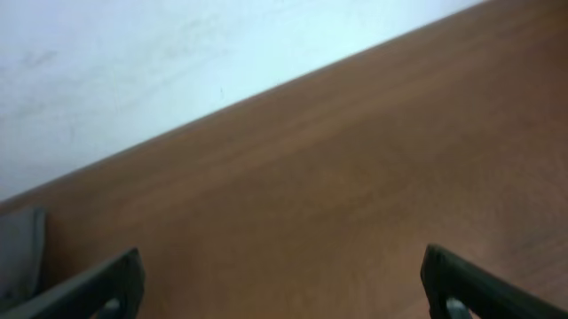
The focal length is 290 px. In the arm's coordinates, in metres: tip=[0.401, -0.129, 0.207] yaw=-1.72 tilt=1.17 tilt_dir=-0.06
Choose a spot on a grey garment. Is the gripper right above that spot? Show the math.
Grey garment: pixel (22, 224)
Spot straight below the gripper: below the image
Offset right in the image ≈ -0.361 m
Offset up in the image ≈ 0.130 m
Image right, in the arm's axes = (cos(yaw), sin(yaw)) = (cos(-1.72), sin(-1.72)) = (-0.149, -0.989)
Image up, in the arm's axes = (-sin(yaw), cos(yaw)) = (0.989, -0.149)
Move = offset right · image right + offset up · image up = -0.361 · (-0.149, -0.989) + 0.130 · (0.989, -0.149) = (0.182, 0.338) m
Target = tip + move = (0.401, -0.129) + (0.182, 0.338) = (0.583, 0.209) m
Distance to move = √(0.182² + 0.338²) = 0.384 m
Lined up (within 0.02 m)? 0.384 ≥ 0.02, so no
